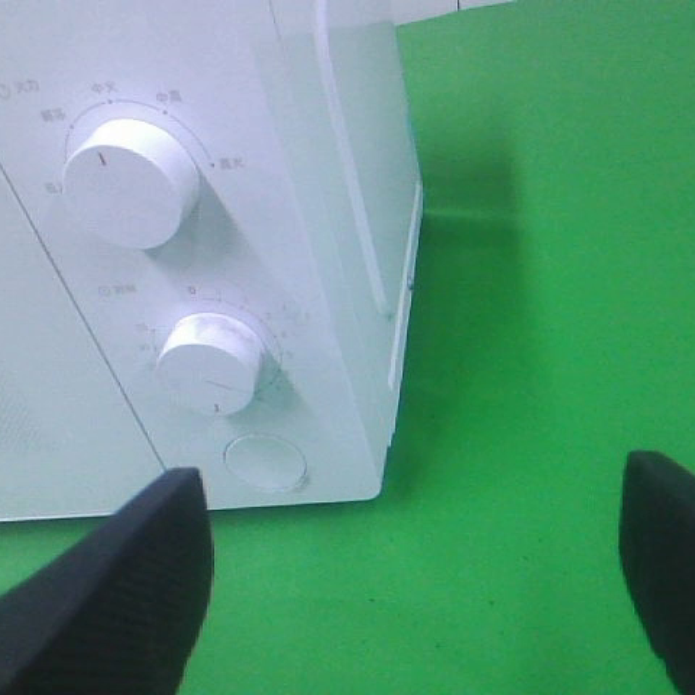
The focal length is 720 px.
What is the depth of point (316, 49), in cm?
26.3
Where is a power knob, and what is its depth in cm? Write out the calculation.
Pixel: (131, 180)
Edges: (94, 233), (167, 132)
Span in the image = sqrt((167 - 94)**2 + (233 - 132)**2) = 125 px
Real span ~ 4.0 cm
Depth = focal length * real span / span in the image = 720 * 4.0 / 125 = 23.0 cm
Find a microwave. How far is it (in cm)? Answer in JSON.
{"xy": [178, 184], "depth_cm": 21.7}
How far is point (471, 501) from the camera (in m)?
0.335
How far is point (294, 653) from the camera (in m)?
0.284
